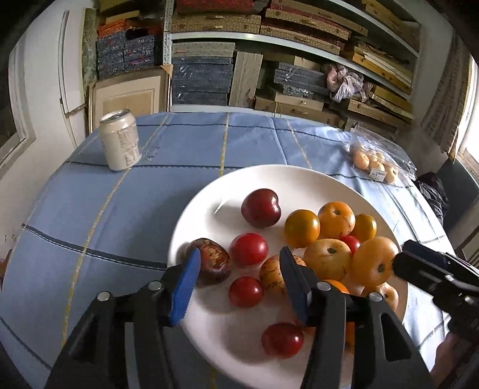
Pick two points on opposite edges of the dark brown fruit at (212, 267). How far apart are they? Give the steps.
Physical size ≈ 3.9 cm
Edge pixels: (203, 238), (217, 283)
Size in the image = √((217 - 203)² + (283 - 238)²) = 47 px
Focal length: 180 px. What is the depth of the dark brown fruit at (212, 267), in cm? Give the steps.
Depth = focal length · physical size / size in the image = 180 · 3.9 / 47 = 14.9 cm
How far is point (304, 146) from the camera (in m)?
0.371
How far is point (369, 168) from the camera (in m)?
0.323
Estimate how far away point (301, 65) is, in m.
0.901
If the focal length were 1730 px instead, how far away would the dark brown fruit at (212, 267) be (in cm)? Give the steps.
Depth = focal length · physical size / size in the image = 1730 · 3.9 / 47 = 143.6 cm
